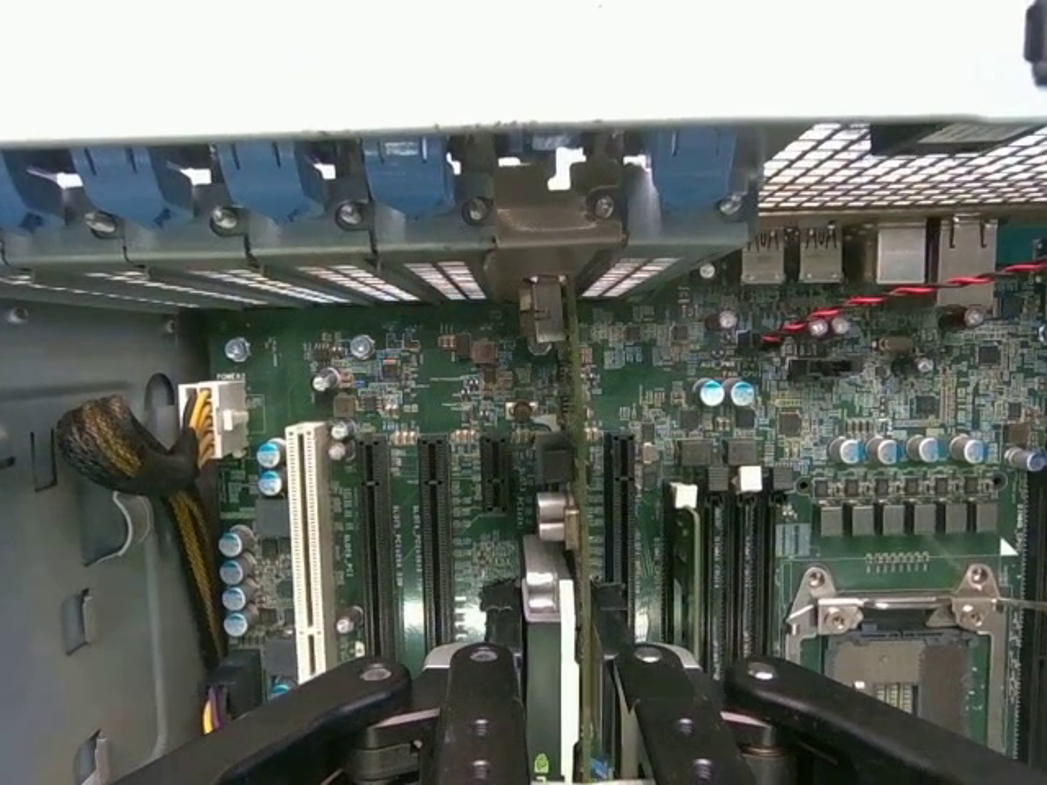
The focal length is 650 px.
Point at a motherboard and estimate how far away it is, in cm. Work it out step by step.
Pixel: (808, 497)
Endpoints: (219, 472), (1026, 515)
Size in the image = sqrt((1026 - 219)^2 + (515 - 472)^2) = 808 px
Actual size ≈ 27.4 cm
Distance = focal length * actual size / size in the image = 650 * 27.4 / 808 = 22.0 cm
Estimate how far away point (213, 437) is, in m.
0.191
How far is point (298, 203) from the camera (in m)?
0.094
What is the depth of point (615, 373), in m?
0.213
